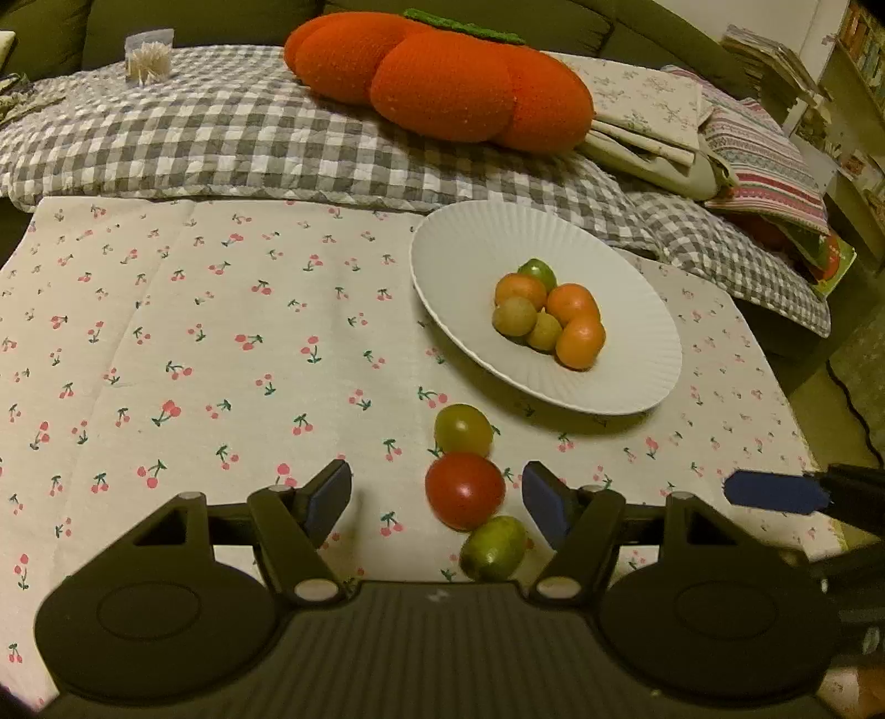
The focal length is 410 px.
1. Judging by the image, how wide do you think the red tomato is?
36 mm
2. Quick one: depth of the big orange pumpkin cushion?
289 mm
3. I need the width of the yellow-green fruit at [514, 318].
28 mm
